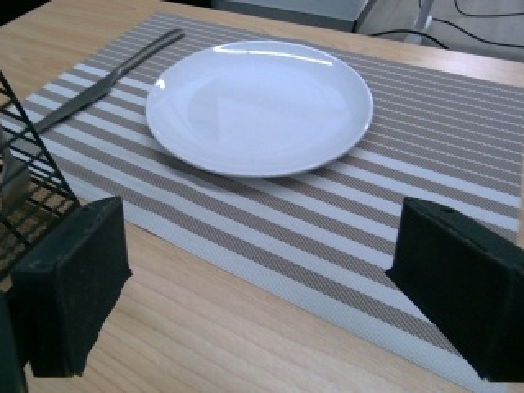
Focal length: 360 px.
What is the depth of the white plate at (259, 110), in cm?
31.2
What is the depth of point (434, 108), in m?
0.32
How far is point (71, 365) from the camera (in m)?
0.07
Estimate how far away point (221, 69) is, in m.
0.37
